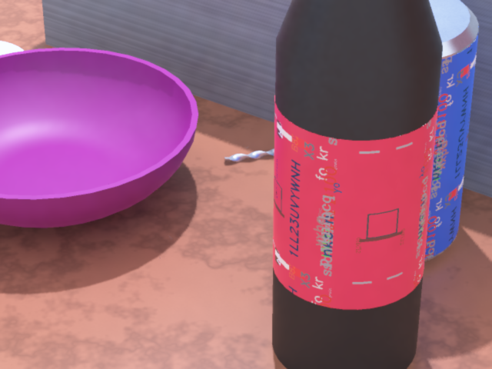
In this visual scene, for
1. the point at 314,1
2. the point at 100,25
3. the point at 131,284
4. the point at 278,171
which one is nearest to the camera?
the point at 314,1

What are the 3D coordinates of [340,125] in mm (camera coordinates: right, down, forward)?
(33, -21, 480)

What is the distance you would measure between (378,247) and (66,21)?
32.7 cm

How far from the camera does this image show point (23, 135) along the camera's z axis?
0.698 metres

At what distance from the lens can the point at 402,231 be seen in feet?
1.674

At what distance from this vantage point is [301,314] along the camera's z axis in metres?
0.533

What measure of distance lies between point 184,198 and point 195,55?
103 millimetres

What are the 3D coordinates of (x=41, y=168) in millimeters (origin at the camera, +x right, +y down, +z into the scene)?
(-100, -8, 674)

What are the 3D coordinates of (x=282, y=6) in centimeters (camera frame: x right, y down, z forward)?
(1.8, -8.8, 68.1)

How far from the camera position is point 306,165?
49.6 centimetres

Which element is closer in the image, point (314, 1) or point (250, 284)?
point (314, 1)

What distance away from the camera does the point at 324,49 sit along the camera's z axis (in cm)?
47.1

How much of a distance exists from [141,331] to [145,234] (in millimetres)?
70

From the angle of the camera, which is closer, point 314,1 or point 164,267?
point 314,1

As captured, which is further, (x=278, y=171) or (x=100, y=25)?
(x=100, y=25)

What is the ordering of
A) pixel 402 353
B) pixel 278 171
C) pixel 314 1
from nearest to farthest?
pixel 314 1 < pixel 278 171 < pixel 402 353

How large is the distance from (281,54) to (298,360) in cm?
13.1

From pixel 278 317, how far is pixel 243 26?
8.01 inches

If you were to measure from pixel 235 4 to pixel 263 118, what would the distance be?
0.063m

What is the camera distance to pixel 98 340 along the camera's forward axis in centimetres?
57.0

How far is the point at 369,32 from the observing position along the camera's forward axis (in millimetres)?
466

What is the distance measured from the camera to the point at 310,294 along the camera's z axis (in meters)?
0.525

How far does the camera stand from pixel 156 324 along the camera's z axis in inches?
22.81
